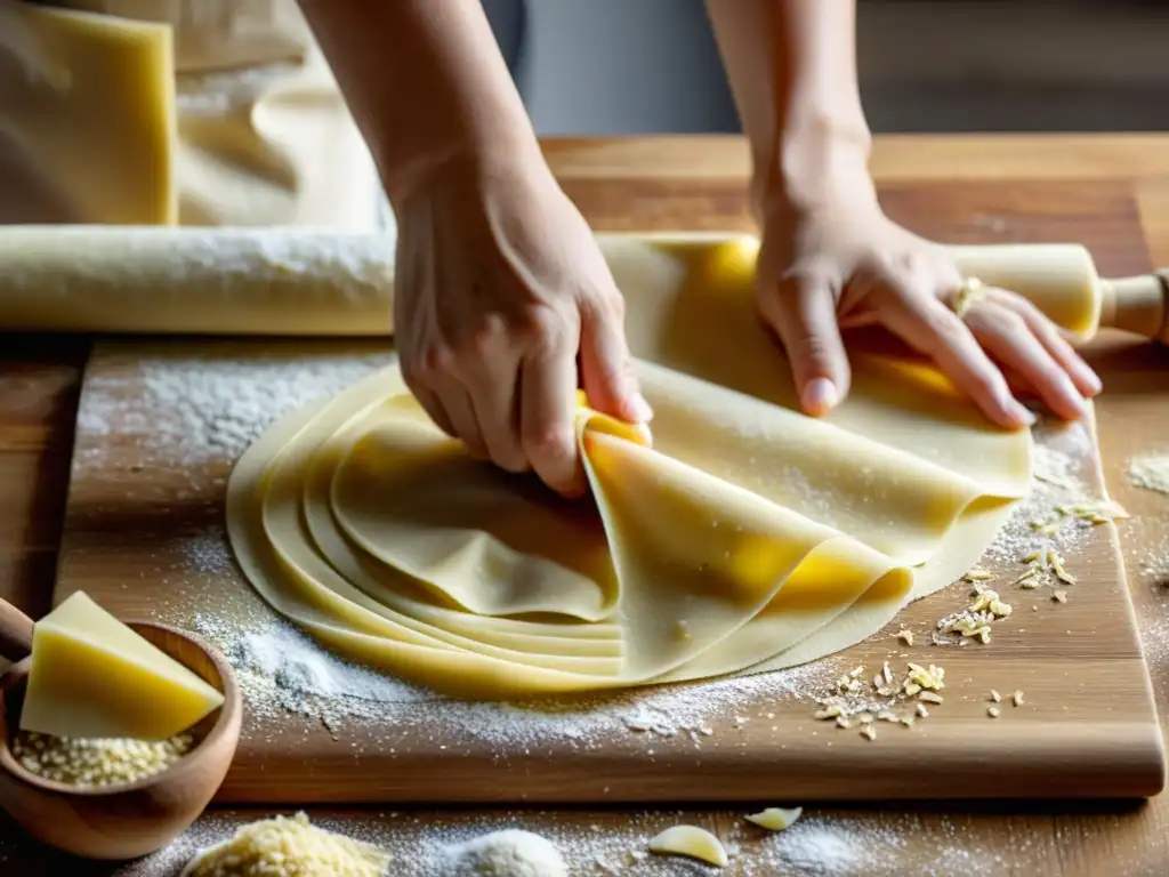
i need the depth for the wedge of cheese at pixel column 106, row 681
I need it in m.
approx. 0.919 m
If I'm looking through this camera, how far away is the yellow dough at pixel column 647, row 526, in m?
approx. 1.061 m
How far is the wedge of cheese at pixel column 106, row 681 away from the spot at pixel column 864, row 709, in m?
approx. 0.340 m
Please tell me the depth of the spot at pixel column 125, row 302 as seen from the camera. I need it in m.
approx. 1.213 m
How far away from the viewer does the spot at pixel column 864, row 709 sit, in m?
approx. 1.009 m
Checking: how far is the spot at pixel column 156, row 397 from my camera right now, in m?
approx. 1.187 m
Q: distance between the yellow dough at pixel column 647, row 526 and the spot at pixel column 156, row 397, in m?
approx. 0.297 m
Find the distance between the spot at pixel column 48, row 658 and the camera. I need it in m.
approx. 0.913 m
